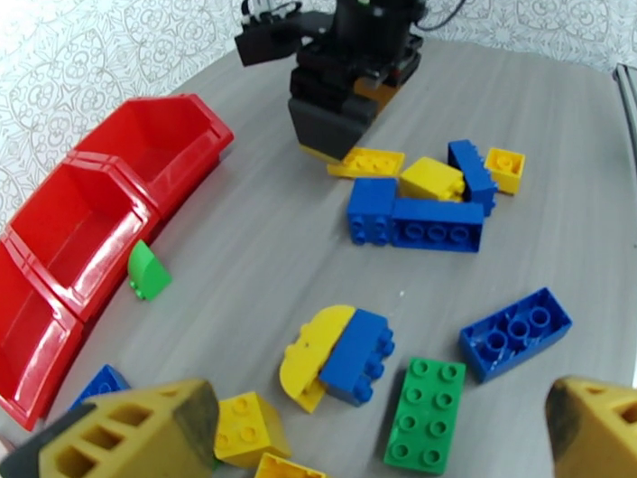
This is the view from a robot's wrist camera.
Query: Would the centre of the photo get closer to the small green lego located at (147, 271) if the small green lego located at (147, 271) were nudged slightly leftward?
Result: No.
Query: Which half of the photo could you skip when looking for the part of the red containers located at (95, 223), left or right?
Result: Right.
